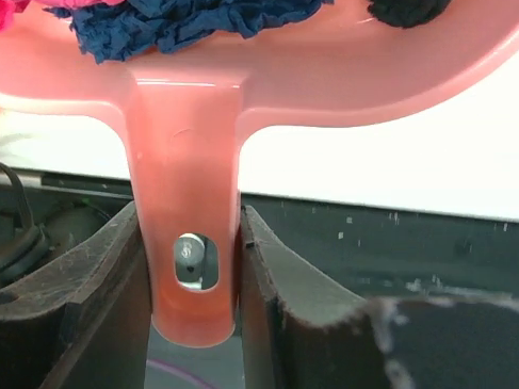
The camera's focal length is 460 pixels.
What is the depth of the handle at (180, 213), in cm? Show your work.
True size ≈ 2.3 cm
Edges: (137, 212), (238, 215)
Size in pixels = sqrt((238 - 137)^2 + (215 - 212)^2) = 101 px
Depth = focal length * true size / size in pixels = 460 * 2.3 / 101 = 10.5 cm
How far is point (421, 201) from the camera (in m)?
0.36
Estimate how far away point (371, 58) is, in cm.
10.2
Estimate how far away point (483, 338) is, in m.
0.03
